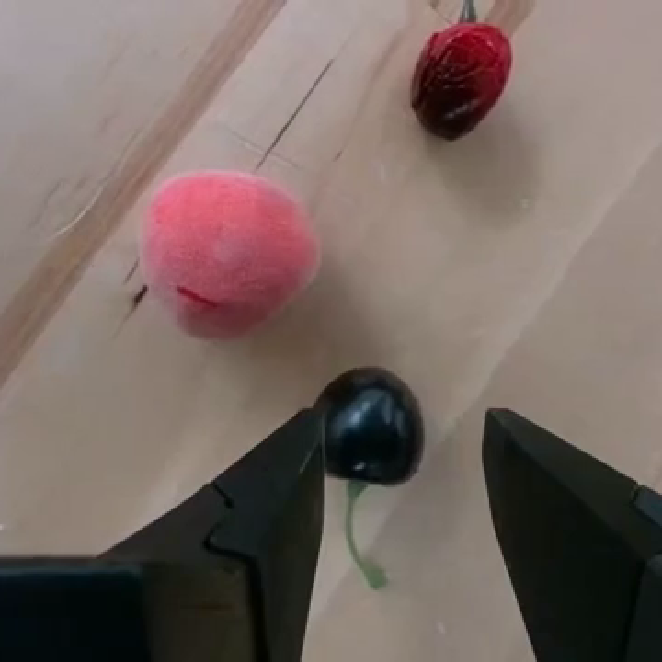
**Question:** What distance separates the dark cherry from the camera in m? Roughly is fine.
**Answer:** 0.12 m

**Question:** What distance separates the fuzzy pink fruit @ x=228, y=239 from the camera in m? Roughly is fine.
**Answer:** 0.10 m

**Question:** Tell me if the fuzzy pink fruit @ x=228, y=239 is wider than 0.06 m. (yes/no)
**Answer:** no

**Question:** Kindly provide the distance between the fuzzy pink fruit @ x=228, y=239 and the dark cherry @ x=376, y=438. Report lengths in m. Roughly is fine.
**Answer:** 0.05 m

